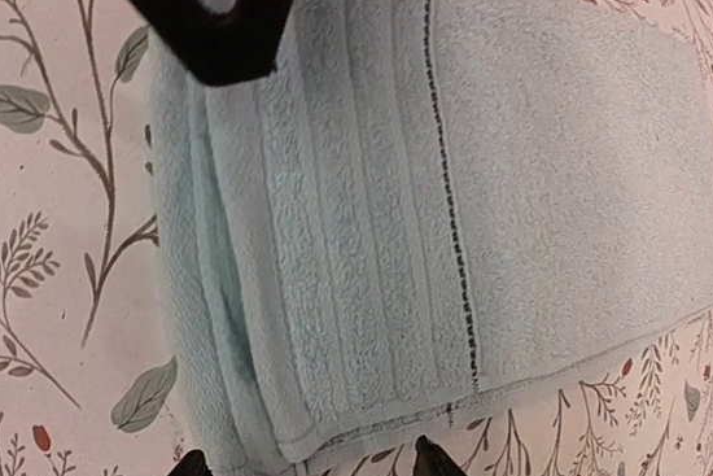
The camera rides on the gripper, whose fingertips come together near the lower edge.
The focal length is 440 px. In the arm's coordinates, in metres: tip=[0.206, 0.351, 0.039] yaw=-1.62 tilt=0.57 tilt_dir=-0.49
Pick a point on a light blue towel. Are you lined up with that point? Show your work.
Light blue towel: pixel (433, 221)
Spot straight below the gripper: (284, 426)
Error right in the image ≈ 0.049 m
Error up in the image ≈ 0.062 m
Image right, in the arm's axes = (cos(yaw), sin(yaw)) = (cos(-1.62), sin(-1.62)) = (-0.049, -0.999)
Image up, in the arm's axes = (-sin(yaw), cos(yaw)) = (0.999, -0.049)
Move = error right × image right + error up × image up = 0.049 × (-0.049, -0.999) + 0.062 × (0.999, -0.049) = (0.060, -0.052) m
New position = tip + move = (0.206, 0.351) + (0.060, -0.052) = (0.266, 0.299) m
Distance to move = √(0.060² + (-0.052)²) = 0.079 m
Lined up (within 0.02 m)? 0.079 ≥ 0.02, so no
